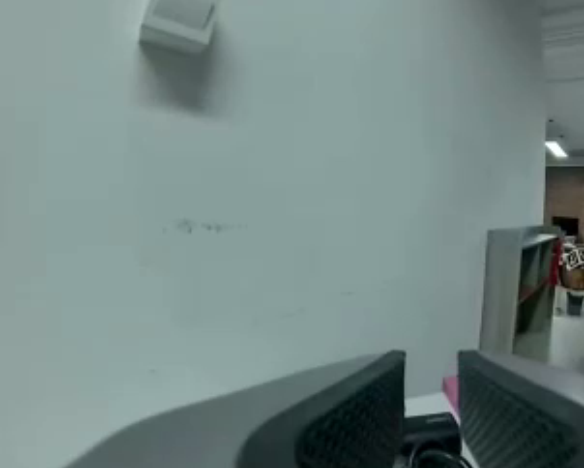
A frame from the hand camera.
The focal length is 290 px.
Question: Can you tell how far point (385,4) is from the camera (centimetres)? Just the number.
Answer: 52.7

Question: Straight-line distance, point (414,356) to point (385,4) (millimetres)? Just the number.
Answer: 892

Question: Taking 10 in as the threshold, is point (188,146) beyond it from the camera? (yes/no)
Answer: yes

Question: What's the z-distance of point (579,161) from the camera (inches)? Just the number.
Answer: 135.5

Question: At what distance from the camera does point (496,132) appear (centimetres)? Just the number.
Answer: 87.1

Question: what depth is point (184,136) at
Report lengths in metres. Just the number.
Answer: 0.400

